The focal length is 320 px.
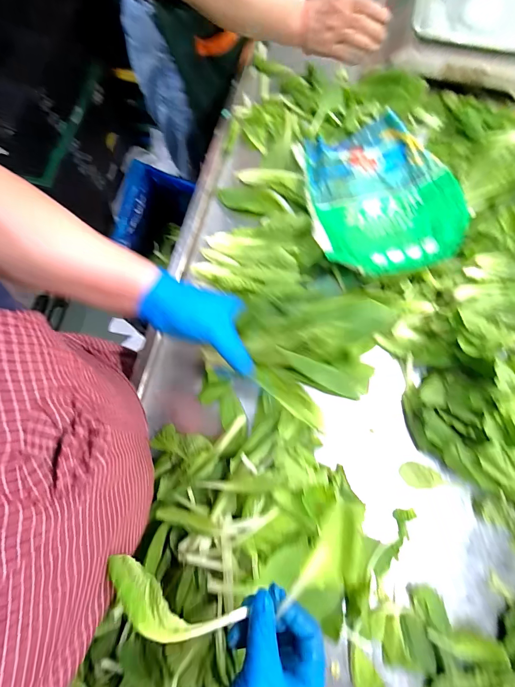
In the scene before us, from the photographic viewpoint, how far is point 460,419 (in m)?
0.460

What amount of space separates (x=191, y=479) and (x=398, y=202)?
1.800ft

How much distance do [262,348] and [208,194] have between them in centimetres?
40.6

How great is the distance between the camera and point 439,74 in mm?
654

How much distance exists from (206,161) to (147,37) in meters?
0.305

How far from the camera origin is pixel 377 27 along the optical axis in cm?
53.6

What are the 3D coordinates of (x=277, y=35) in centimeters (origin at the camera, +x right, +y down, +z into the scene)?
(3.7, -57.8, 60.8)

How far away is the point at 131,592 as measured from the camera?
267mm

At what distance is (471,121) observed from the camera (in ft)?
2.024

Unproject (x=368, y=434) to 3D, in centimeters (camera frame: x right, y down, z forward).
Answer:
(17.2, 14.0, 50.0)

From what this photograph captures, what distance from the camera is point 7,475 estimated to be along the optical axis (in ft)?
0.619

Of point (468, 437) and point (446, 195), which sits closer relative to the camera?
point (468, 437)

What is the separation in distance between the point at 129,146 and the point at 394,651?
177.6cm

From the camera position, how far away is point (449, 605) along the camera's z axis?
454 millimetres

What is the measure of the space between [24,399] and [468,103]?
0.853m

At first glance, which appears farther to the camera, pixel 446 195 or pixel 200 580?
pixel 446 195

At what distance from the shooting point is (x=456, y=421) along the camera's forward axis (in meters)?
0.461

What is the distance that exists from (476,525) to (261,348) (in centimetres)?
43.3

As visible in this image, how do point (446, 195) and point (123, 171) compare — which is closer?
point (446, 195)

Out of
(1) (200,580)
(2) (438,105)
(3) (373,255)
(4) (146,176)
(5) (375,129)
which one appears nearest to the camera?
(1) (200,580)

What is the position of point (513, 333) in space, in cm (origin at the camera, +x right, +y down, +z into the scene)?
(39.2, -1.5, 49.4)

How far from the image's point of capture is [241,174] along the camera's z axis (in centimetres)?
60.3

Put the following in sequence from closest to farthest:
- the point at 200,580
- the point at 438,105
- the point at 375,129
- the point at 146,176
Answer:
1. the point at 200,580
2. the point at 375,129
3. the point at 438,105
4. the point at 146,176
